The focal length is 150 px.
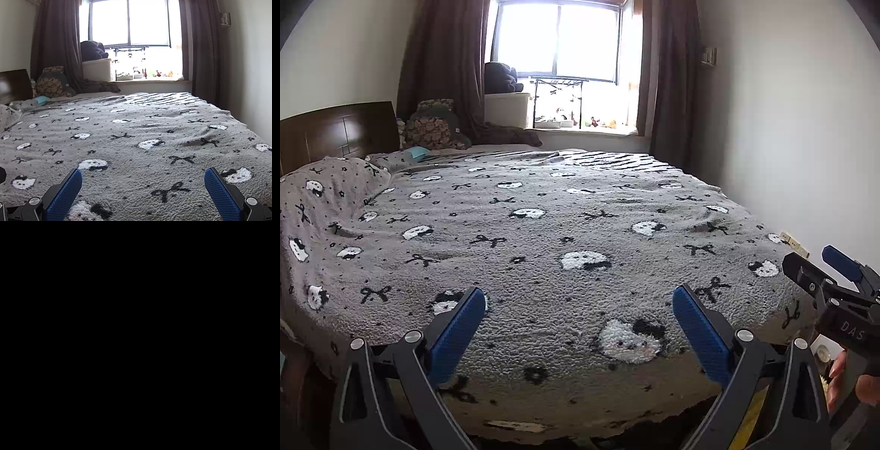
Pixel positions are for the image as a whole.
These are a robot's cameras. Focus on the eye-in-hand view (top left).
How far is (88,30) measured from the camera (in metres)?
2.40

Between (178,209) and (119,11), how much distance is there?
9.662 ft

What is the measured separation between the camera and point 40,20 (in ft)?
5.24

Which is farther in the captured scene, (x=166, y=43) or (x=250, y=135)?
(x=166, y=43)

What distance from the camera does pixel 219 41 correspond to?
160.2cm

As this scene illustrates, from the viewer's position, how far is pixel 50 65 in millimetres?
1778

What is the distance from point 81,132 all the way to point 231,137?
667mm

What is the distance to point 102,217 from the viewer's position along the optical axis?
243 millimetres

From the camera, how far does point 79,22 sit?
164.3 centimetres

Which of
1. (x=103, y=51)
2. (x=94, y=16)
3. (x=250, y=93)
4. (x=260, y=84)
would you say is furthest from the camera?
(x=94, y=16)

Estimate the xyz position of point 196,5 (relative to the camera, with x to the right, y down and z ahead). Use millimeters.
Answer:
(766, -1418, 1532)

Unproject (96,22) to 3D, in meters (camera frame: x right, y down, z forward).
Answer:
(-0.733, -1.639, 2.393)

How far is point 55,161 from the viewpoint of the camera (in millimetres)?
446

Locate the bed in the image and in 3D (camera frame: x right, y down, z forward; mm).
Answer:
[142, 138], at (25, 109, 585)

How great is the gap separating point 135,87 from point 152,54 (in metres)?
0.95

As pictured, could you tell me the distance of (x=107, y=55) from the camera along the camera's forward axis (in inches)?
83.33

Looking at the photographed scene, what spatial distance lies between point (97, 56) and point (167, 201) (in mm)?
1988

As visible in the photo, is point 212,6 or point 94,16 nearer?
point 212,6
